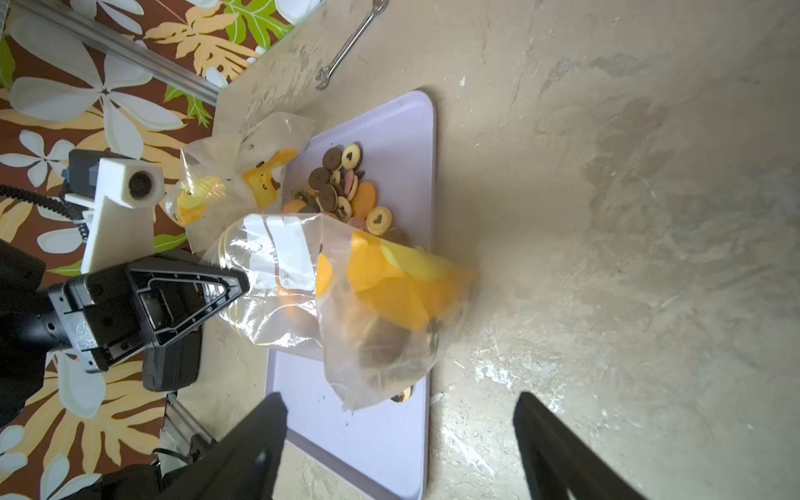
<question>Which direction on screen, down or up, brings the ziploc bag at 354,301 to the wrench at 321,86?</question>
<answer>up</answer>
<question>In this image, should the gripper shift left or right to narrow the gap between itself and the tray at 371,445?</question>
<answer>left</answer>
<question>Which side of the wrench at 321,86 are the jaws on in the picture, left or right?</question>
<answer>right</answer>
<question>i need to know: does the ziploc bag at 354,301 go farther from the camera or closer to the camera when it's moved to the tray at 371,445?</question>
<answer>farther</answer>
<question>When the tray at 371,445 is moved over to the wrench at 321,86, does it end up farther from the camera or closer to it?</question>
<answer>farther</answer>
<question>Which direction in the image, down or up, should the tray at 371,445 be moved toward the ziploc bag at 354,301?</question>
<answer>up</answer>
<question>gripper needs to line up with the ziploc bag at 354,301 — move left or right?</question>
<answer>left</answer>
